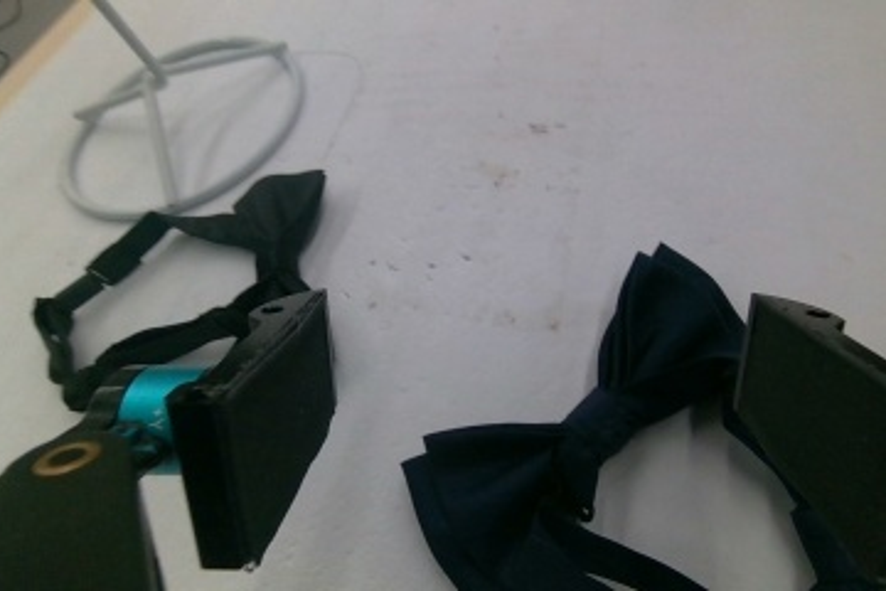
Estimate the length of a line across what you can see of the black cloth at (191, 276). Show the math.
Actual size ≈ 11.8 cm
Opposite edges: (45, 344), (316, 219)
Apparent size = √((316 - 45)² + (344 - 219)²) = 298 px
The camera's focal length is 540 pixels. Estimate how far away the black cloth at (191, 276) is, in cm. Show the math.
Distance = focal length × actual size / apparent size = 540 × 11.8 / 298 = 21.4 cm
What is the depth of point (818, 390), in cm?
8.0
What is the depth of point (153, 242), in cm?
23.8
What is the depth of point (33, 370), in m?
0.221
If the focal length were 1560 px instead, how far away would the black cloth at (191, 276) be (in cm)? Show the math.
Distance = focal length × actual size / apparent size = 1560 × 11.8 / 298 = 61.8 cm
